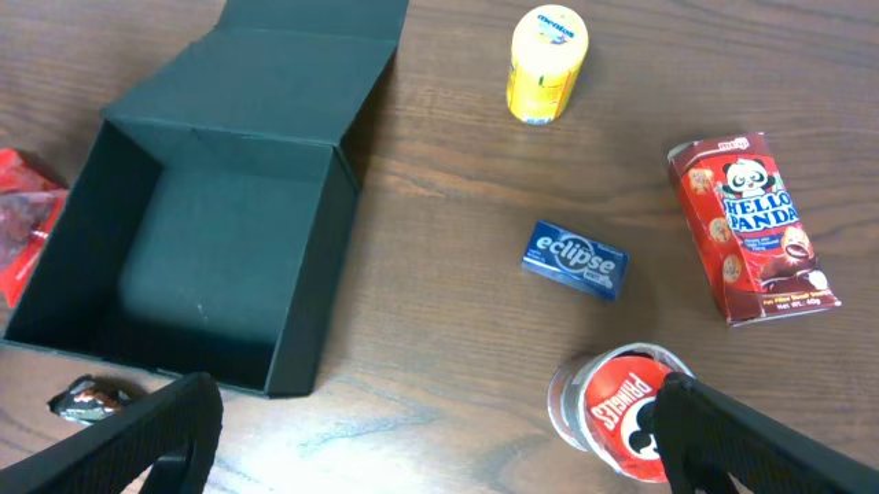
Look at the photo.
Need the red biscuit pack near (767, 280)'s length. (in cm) 14 centimeters
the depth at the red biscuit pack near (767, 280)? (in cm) 31 centimeters
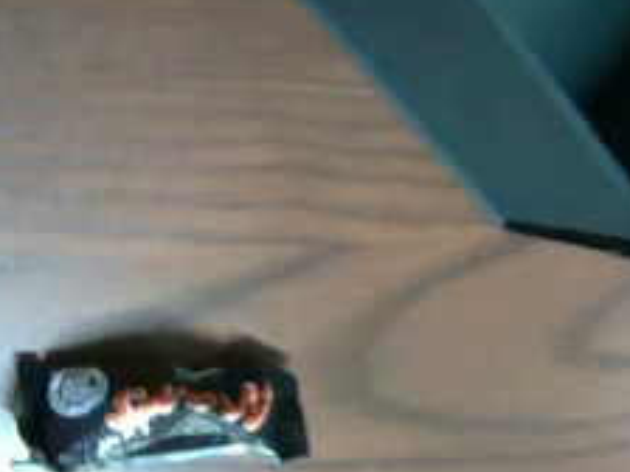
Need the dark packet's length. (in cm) 8 centimeters
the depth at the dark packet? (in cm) 24 centimeters
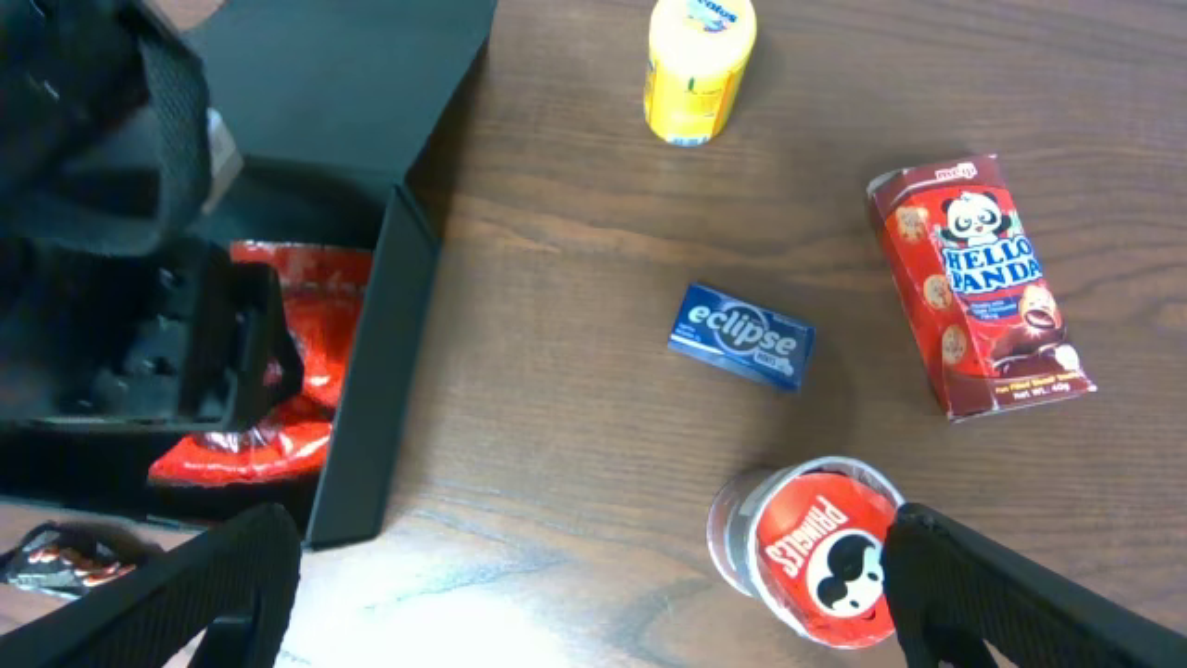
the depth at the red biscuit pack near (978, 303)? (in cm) 32 centimeters
